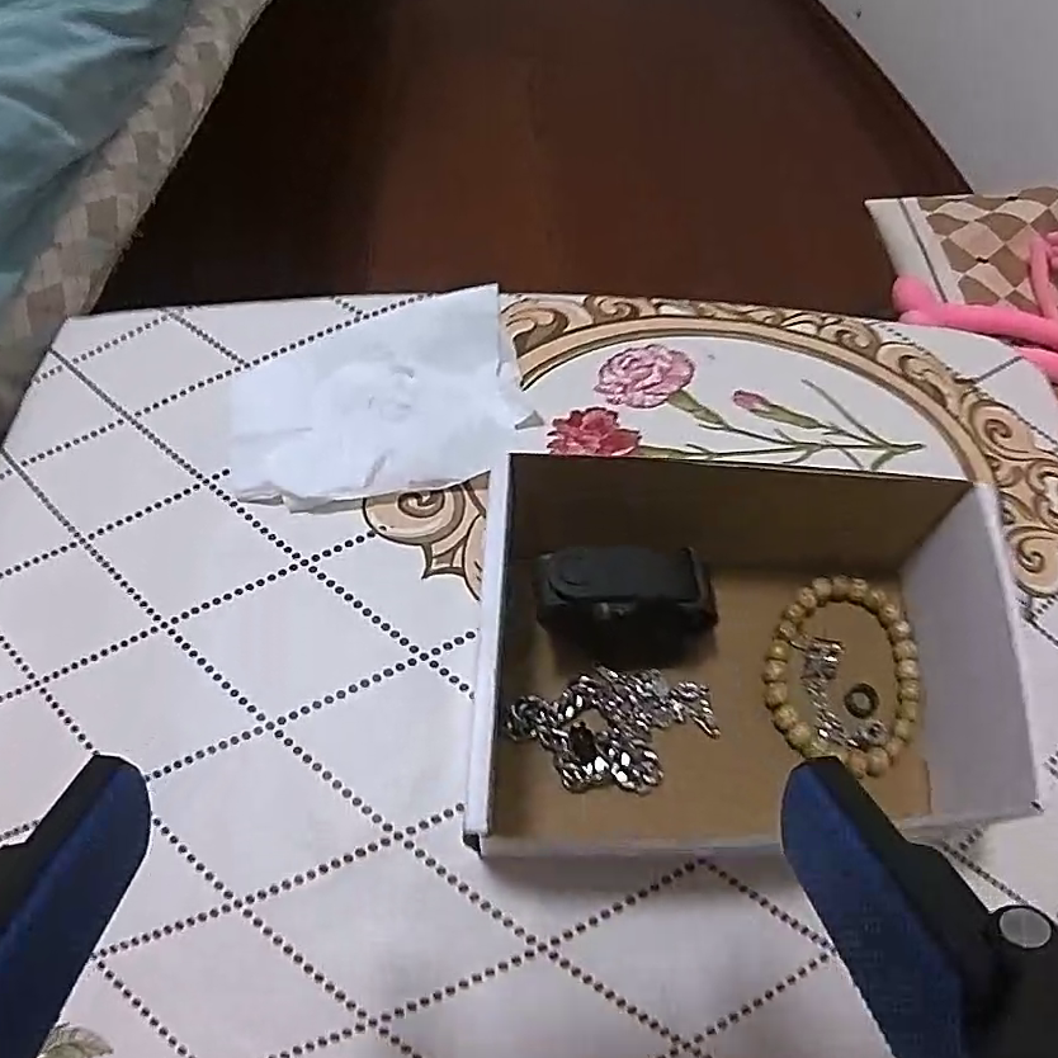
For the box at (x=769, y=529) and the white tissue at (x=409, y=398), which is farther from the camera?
the white tissue
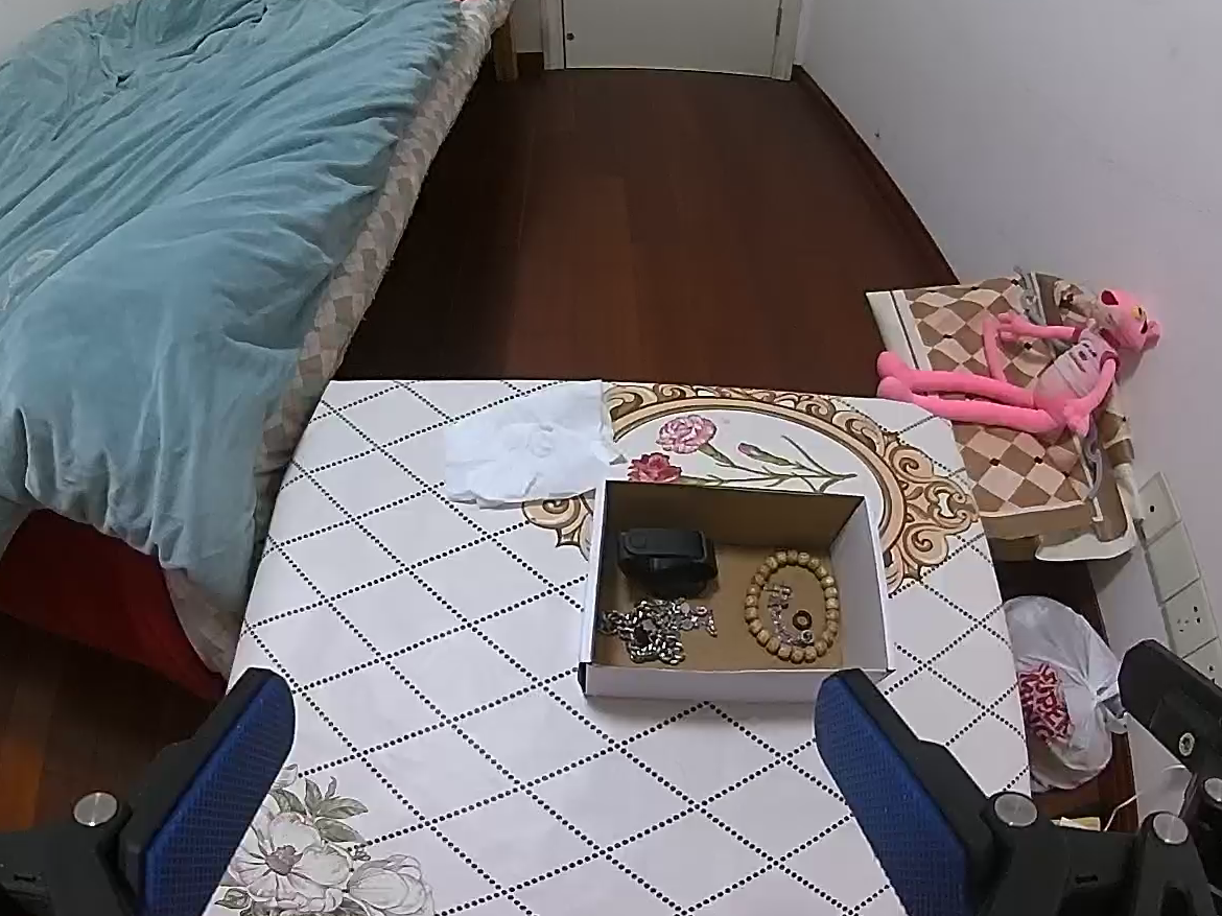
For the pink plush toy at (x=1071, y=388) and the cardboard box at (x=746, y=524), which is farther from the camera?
the pink plush toy
